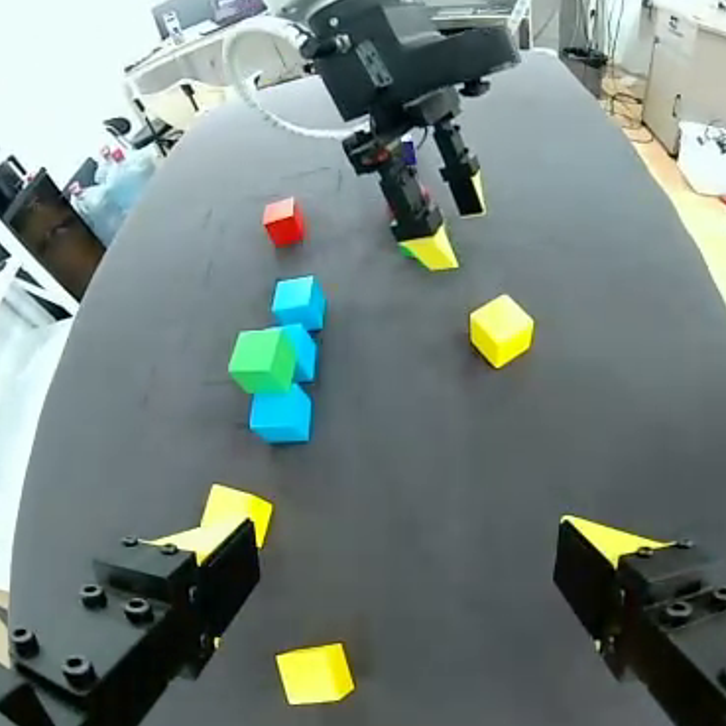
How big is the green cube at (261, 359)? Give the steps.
Actual size ≈ 3.9 cm
Opposite edges: (260, 330), (264, 393)
Size in pixels = √((264 − 260)² + (393 − 330)²) = 63 px
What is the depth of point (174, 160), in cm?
54.7
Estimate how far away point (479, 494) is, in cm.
23.6
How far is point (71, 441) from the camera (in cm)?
30.1
